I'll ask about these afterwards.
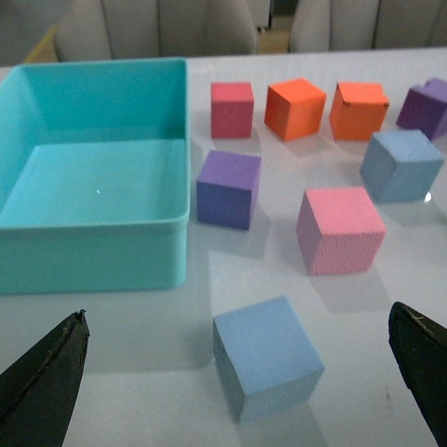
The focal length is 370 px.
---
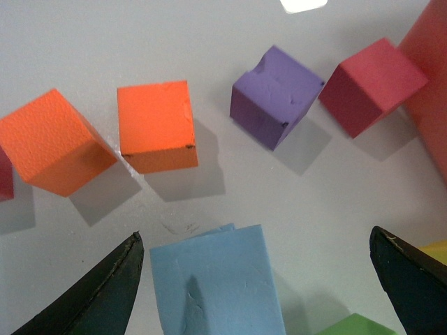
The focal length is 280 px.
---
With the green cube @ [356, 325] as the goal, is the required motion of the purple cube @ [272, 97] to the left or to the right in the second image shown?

right

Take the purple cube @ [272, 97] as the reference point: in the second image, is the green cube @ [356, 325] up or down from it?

down

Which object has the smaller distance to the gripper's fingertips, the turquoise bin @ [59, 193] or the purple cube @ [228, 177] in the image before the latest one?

purple cube

